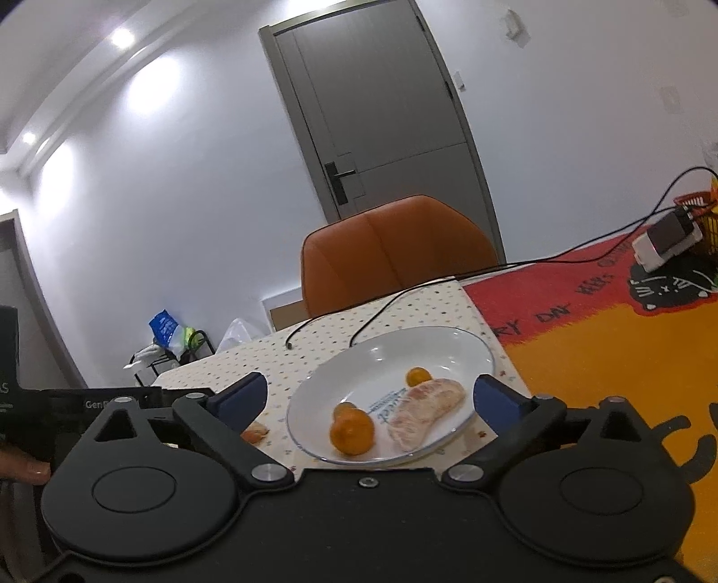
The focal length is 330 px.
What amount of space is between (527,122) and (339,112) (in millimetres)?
963

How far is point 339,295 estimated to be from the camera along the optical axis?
2.277ft

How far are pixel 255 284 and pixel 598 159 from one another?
1.71 meters

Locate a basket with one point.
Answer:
(700, 215)

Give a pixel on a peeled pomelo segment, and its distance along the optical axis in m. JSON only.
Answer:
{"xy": [424, 412], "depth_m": 0.270}

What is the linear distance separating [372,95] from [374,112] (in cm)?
9.7

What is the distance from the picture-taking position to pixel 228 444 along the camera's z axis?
65 millimetres

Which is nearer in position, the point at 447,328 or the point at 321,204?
the point at 447,328

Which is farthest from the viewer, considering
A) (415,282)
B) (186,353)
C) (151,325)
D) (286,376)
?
(186,353)

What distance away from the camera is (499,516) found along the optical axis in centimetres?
4.4

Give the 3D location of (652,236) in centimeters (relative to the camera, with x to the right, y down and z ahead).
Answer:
(38.8, -8.3, 33.0)

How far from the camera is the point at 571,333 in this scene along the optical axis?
322 mm

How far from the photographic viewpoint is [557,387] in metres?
0.26

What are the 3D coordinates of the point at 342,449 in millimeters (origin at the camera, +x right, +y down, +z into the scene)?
(-22, 126, 256)

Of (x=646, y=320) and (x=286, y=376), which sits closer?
(x=646, y=320)

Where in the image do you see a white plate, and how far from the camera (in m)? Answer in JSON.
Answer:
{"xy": [395, 354], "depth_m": 0.376}

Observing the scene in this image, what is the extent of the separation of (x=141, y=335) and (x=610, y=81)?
2664 mm

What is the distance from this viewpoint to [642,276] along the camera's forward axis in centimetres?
35.2

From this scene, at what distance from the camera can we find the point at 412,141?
1566mm

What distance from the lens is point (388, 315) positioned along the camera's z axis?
53.1cm
